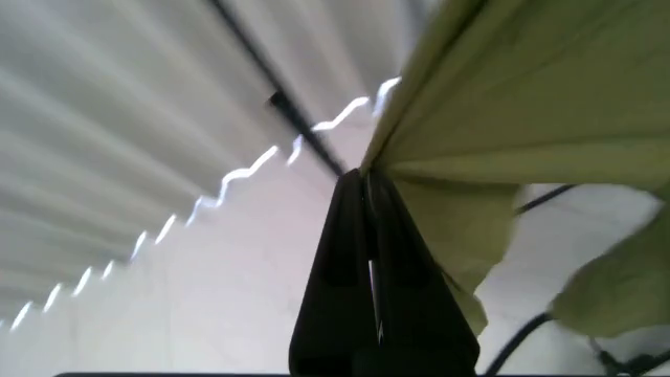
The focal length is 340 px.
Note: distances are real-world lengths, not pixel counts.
how far apart the point at column 135, row 82 and the point at column 157, row 327
=> Roughly 0.94 meters.
Say which is nearer to the lens: the point at column 34, row 357 or the point at column 183, row 129.
=> the point at column 183, row 129
the depth at the point at column 535, row 222?
=> Roughly 0.97 meters.
Work out how far the point at column 135, row 82 is from the camera's viewpoint.
=> Close to 1.03 meters.
Which is the more distant of the point at column 157, row 327 and the point at column 81, row 94?
=> It would be the point at column 157, row 327.
